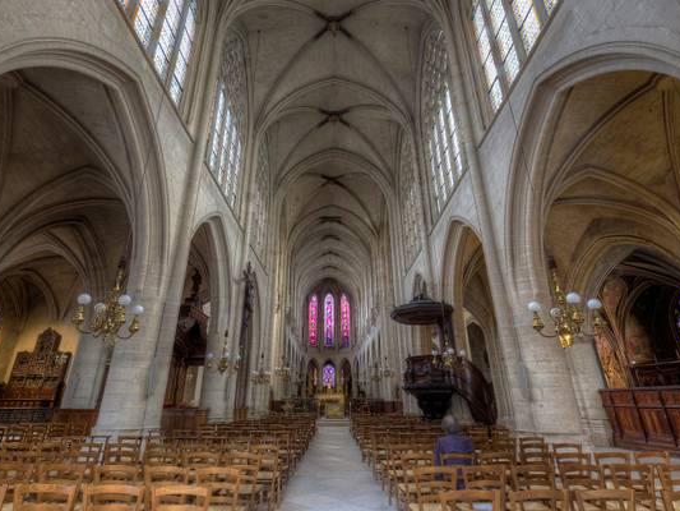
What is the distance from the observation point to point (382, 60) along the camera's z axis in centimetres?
1815

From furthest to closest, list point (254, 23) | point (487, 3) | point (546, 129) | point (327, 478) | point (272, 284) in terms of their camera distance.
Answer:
1. point (272, 284)
2. point (254, 23)
3. point (487, 3)
4. point (546, 129)
5. point (327, 478)

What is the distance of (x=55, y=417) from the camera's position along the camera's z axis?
1302cm

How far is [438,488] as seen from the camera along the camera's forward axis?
444 cm

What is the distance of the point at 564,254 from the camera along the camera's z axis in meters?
14.8

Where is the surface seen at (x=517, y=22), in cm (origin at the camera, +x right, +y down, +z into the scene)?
(449, -592, 928)

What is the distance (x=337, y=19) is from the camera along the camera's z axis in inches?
650

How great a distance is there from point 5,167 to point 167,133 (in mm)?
5443

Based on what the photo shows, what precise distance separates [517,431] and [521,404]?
0.62 metres

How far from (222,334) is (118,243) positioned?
7.08 metres

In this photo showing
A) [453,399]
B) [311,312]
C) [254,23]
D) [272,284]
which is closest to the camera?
[453,399]

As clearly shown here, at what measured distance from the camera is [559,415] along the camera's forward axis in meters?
7.62

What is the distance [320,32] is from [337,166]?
36.2 feet

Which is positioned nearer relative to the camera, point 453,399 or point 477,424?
point 477,424

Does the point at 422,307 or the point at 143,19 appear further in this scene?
the point at 422,307

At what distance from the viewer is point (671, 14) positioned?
15.8 feet

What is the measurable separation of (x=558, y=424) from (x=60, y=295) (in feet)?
79.5

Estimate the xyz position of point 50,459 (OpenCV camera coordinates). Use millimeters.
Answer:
(-3984, 2797, 4709)

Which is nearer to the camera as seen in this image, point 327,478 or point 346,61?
point 327,478

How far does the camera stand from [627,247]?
564 inches

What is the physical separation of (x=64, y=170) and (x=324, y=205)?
2203 centimetres

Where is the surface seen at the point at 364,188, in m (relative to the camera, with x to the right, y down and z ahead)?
(1.91, -5.42, 28.97)

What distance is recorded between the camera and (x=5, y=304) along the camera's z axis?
64.8 ft
